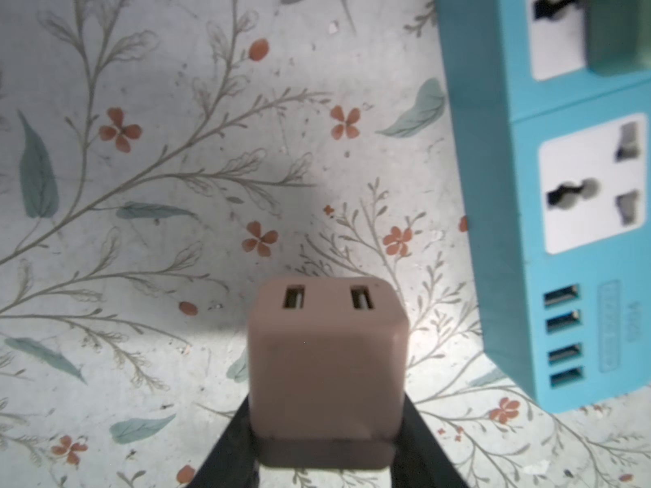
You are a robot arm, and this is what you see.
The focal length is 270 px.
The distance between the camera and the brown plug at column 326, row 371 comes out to 6.4 cm.
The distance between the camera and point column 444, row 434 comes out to 14.2 cm.
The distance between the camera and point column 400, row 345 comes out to 6.3 cm.
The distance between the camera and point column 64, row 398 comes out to 12.3 cm.
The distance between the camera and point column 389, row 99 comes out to 10.5 cm.
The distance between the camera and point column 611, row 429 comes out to 14.8 cm.
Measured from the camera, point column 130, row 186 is 10.5 cm away.
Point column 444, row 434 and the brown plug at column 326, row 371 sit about 11.8 cm from each other.
